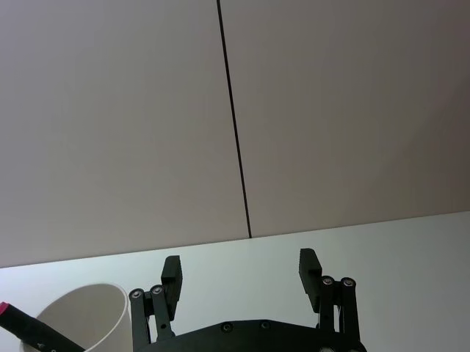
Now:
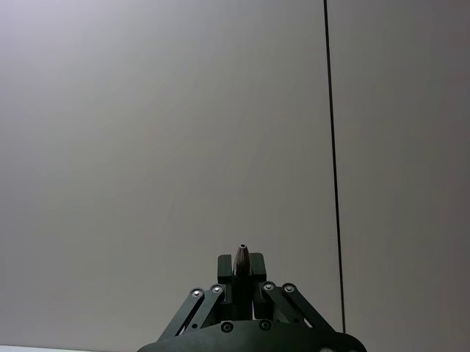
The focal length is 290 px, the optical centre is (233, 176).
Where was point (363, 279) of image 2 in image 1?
[260, 149]
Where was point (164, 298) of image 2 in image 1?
[61, 200]
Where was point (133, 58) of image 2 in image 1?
out of view
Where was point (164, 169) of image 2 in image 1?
[19, 43]
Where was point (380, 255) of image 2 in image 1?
[274, 122]
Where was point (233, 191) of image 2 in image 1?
[113, 64]
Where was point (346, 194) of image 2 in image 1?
[237, 58]
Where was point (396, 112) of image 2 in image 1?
out of view
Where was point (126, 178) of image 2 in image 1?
out of view
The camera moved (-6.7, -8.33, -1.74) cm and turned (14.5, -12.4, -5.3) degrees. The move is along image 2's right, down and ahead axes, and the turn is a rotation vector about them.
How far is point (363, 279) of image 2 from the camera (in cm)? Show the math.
In image 1: (260, 149)
Lens distortion: small
Without the rotation = (260, 149) rotated by (-14.5, 12.4, 5.3) degrees = (326, 229)
Disparity in y = 229 - 279 = -50 px
Pixels from centre = 229 - 176 = 53 px
Depth = (focal length * move down - pixels from centre * move ahead) / disparity = (290 * (-8.33) - 53 * (-1.74)) / (-50) = (-2415.7 - (-92.22)) / (-50) = -2323.48 / (-50) = 46.5 cm
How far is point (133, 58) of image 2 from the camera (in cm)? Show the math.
In image 1: out of view, so can't triangulate
Estimated depth ~ 47.8 cm
